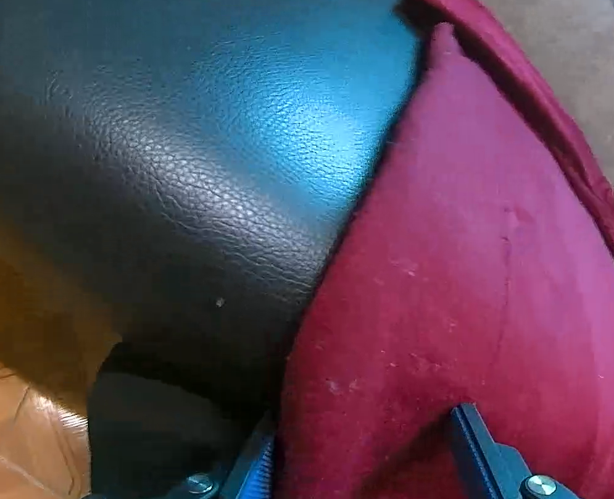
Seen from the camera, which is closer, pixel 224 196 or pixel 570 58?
pixel 224 196

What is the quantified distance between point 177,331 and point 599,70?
33.15 inches

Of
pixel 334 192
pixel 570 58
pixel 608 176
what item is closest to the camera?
pixel 334 192

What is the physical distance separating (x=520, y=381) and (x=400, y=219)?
0.275 feet

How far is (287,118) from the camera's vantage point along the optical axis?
12.4 cm

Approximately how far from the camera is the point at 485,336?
4.82 inches

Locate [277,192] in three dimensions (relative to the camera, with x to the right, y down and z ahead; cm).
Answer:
(-0.9, -1.6, 10.8)

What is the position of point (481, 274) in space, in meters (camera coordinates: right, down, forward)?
(0.063, 0.008, 0.129)

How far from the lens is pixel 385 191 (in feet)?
0.399

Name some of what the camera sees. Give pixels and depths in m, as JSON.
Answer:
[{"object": "black leather seat", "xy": [163, 124], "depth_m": 0.096}]

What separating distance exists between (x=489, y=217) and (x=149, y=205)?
0.417ft

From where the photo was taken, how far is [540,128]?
268mm

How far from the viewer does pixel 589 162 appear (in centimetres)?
31.5

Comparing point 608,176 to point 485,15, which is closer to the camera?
point 485,15

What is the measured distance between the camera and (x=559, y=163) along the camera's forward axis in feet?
0.904

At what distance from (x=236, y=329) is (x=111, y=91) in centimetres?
7.7

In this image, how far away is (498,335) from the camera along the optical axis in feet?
0.414

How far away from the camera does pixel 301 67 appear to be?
14.1 cm
